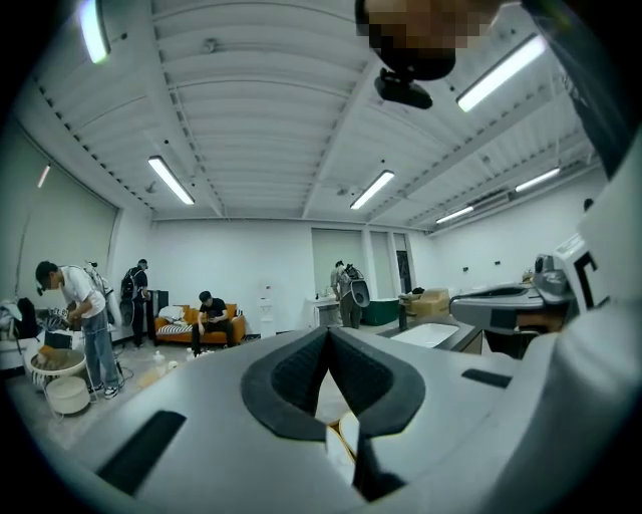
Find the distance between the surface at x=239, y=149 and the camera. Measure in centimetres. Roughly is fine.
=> Approx. 157 cm.
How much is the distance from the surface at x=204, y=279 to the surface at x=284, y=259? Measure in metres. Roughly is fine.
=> Approx. 1.81 m.
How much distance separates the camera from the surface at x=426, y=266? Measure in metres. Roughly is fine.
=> Approx. 4.77 m.
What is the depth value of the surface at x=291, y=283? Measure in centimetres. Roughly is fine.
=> Approx. 325 cm.
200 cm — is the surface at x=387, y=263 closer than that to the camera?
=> Nope.
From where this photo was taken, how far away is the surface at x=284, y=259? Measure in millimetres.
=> Approx. 3323 mm.
